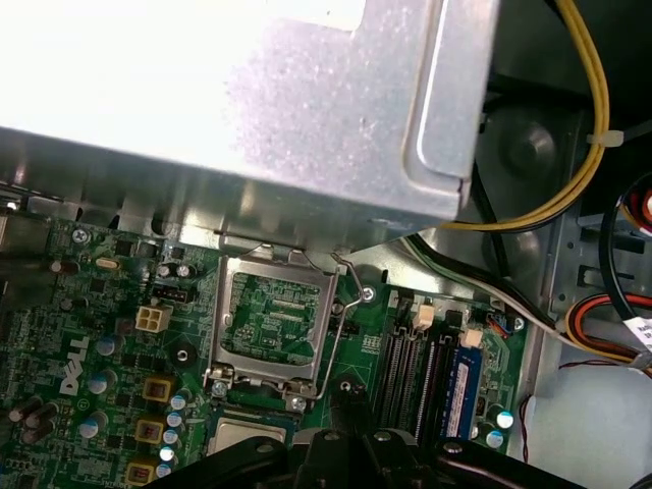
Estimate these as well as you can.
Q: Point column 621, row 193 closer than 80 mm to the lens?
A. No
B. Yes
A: A. No
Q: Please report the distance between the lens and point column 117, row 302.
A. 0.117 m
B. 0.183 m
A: B. 0.183 m
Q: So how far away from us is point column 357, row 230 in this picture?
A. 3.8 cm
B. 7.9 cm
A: B. 7.9 cm
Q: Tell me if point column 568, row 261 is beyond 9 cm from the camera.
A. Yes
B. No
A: A. Yes
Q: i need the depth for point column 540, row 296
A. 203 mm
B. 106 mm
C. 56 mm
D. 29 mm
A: A. 203 mm
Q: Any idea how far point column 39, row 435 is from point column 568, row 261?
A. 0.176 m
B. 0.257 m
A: B. 0.257 m
